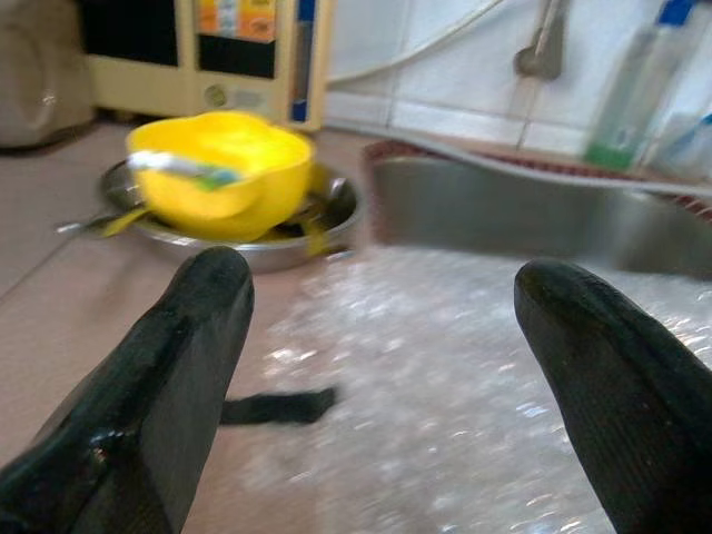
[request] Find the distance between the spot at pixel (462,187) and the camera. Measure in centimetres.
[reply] 55.6 cm
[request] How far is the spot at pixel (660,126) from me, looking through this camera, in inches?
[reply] 23.4 in
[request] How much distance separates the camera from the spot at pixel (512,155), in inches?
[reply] 22.8 in
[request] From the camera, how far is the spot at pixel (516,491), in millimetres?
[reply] 142 mm
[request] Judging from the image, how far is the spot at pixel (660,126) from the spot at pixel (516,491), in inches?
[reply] 24.9 in
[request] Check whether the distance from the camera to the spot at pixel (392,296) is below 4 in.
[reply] no
